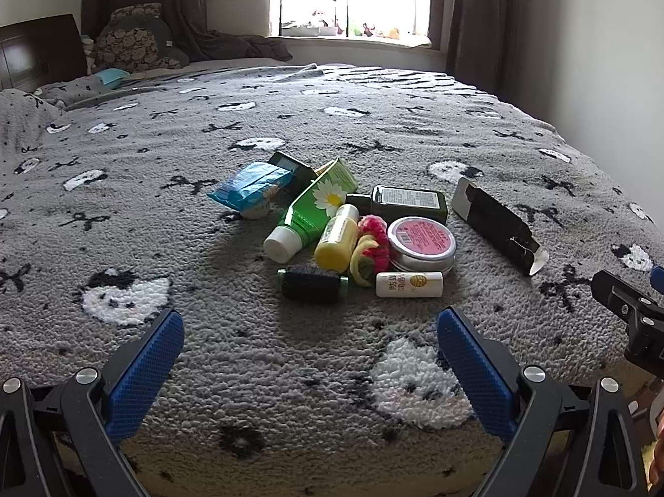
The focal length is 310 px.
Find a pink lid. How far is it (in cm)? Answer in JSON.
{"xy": [421, 243], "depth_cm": 25.7}
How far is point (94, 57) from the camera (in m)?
1.22
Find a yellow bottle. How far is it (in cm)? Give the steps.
Location: (338, 238)
Opposite edges: (324, 233), (356, 243)
Apparent size = √((356 − 324)² + (243 − 233)²) = 34 px
Real size ≈ 2.9 cm
Distance from the camera = focal length × real size ÷ apparent size = 310 × 2.9 ÷ 34 = 26.4 cm
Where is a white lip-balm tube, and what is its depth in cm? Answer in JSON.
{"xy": [408, 284], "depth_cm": 23.0}
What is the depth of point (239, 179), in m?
0.31
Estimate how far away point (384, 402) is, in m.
0.17
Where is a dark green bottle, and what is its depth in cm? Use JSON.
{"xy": [406, 200], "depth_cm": 30.9}
